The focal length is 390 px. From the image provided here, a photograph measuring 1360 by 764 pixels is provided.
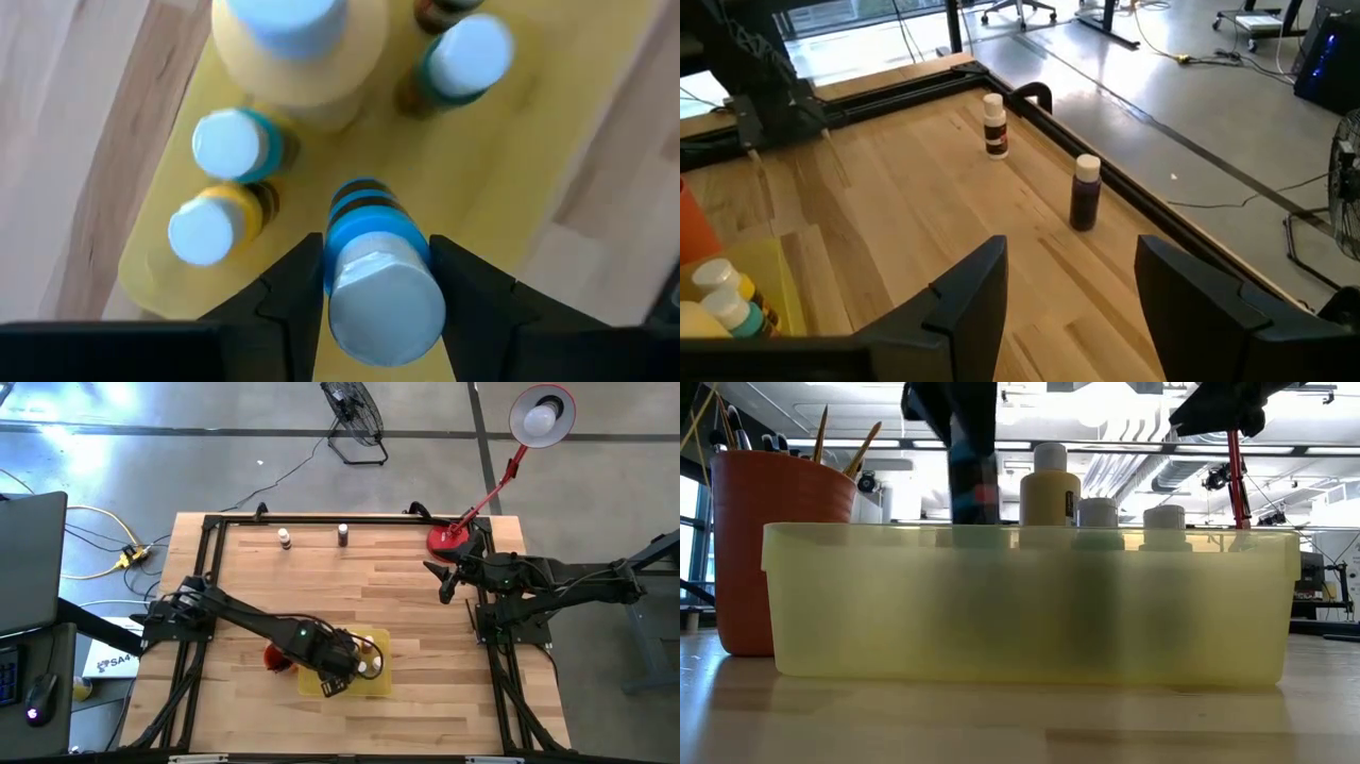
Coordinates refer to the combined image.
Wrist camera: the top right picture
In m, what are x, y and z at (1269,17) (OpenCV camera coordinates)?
(2.082, -1.445, 3.083)

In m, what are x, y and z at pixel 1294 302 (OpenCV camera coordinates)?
(0.281, 0.115, 0.385)

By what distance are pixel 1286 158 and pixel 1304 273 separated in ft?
2.576

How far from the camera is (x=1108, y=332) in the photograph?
390 millimetres

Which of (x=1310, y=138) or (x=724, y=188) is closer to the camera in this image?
(x=724, y=188)

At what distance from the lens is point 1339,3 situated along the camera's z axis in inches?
86.57

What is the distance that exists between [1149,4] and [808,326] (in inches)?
170.97

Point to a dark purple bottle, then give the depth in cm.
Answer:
[1086,191], 45.2 cm

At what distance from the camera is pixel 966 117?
711 millimetres

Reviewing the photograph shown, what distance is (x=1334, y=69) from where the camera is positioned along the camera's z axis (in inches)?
87.60

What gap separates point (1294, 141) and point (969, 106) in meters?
2.105

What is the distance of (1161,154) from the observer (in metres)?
2.026

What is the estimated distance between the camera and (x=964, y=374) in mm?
65

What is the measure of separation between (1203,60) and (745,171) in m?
3.087

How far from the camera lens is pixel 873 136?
67.1 centimetres

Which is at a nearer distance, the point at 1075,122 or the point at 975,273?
the point at 975,273

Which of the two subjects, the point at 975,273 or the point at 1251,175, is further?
the point at 1251,175

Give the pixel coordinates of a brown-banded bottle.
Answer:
[996,126]

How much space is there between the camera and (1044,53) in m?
3.043
